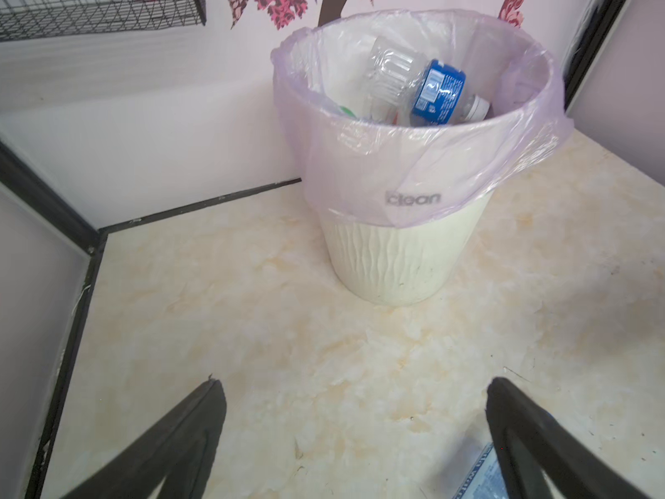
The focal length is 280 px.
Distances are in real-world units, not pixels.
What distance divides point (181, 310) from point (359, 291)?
28.7cm

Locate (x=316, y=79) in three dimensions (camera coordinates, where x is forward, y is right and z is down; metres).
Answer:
(0.347, -0.018, -0.202)

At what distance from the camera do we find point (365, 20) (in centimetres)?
33.7

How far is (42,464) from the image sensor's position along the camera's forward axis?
1.253ft

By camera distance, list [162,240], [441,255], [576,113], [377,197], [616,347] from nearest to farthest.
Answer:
1. [377,197]
2. [441,255]
3. [616,347]
4. [162,240]
5. [576,113]

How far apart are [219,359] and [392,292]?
0.866 feet

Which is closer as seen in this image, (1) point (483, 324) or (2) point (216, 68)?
(1) point (483, 324)

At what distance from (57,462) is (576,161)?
999mm

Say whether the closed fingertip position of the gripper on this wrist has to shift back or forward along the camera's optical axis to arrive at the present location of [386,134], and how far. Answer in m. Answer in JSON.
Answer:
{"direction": "forward", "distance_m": 0.099}

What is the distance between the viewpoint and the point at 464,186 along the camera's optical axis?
0.23m

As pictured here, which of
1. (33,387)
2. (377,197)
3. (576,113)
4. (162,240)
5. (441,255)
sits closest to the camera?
(377,197)

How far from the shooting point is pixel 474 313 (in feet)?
1.37

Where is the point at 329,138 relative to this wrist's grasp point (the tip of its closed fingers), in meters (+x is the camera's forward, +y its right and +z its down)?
(0.113, -0.008, -0.126)

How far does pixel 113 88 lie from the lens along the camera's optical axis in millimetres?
455

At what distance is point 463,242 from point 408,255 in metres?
0.08

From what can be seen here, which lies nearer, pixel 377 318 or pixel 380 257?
pixel 380 257

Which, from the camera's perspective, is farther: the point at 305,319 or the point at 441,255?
the point at 305,319

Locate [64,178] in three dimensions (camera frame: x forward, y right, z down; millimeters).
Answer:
(528, -474, -119)

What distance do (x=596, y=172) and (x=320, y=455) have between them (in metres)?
0.73

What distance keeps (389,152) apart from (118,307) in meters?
0.51

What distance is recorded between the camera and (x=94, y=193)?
562mm

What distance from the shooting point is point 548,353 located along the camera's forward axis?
1.223ft

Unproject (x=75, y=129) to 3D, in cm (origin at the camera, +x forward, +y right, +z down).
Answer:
(48.0, -41.8, -18.3)

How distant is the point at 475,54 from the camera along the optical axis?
12.75 inches

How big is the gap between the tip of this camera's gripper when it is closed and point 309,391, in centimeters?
31.5

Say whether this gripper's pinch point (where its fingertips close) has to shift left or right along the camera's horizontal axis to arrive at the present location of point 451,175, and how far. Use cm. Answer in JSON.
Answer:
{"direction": "right", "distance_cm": 9.2}

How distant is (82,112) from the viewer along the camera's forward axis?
0.47 meters
